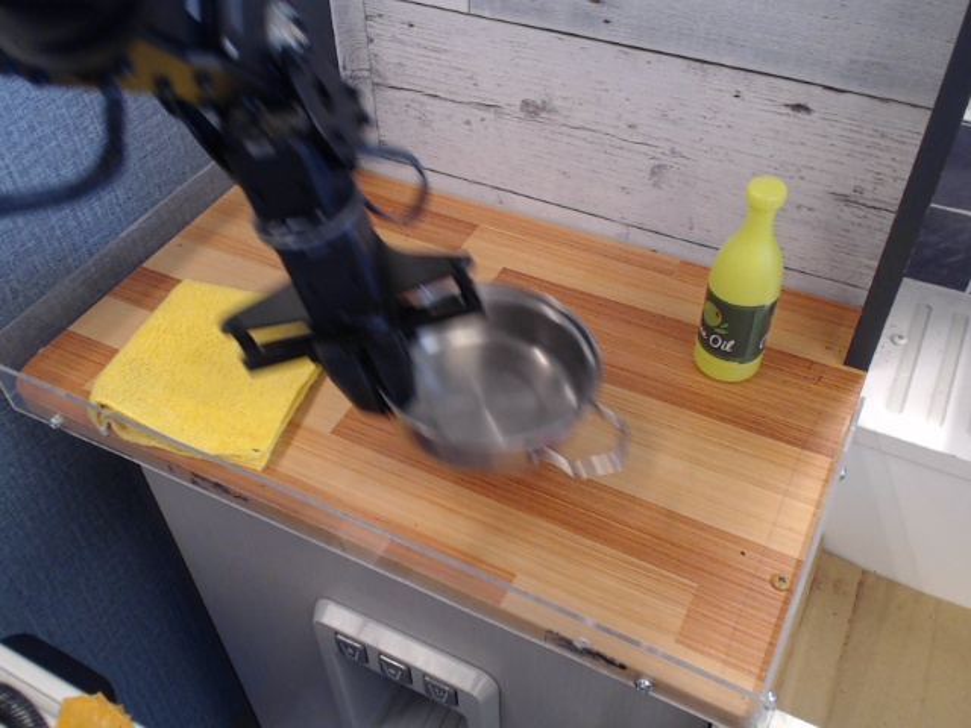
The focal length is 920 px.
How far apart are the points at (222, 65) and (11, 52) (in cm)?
5.5
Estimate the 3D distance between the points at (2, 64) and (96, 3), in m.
0.047
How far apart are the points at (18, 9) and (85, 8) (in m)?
0.015
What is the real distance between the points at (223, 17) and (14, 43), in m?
0.056
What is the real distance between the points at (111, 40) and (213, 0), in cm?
4.5
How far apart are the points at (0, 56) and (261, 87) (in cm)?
7.3
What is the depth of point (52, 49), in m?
0.202
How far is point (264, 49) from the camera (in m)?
0.264
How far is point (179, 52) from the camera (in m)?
0.232
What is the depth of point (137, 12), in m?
0.200
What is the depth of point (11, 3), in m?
0.195
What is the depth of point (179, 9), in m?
0.232
